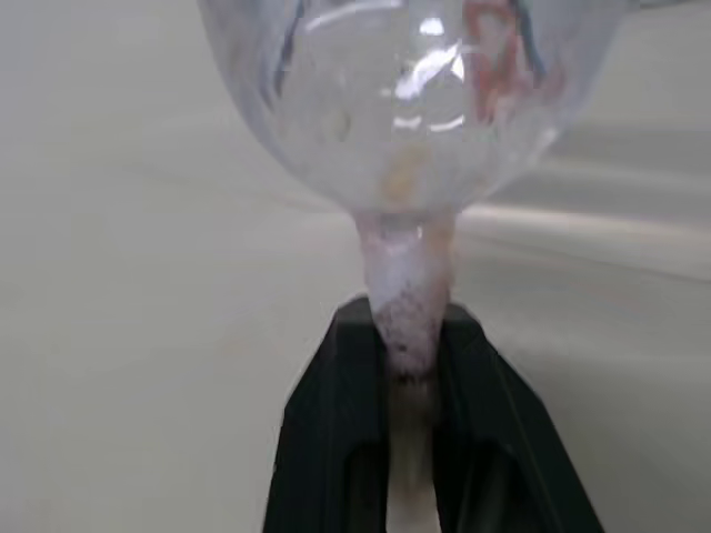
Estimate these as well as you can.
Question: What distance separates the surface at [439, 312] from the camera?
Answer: 73 millimeters.

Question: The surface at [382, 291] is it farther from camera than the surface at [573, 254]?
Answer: No.

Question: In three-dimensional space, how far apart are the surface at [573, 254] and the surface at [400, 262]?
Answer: 119 millimeters.

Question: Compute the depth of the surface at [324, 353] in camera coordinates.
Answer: 69 millimeters.

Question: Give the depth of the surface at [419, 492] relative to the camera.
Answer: 72 millimeters.

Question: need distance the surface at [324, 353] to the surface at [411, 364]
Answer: 14 millimeters.

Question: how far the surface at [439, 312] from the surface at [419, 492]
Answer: 30 millimeters.

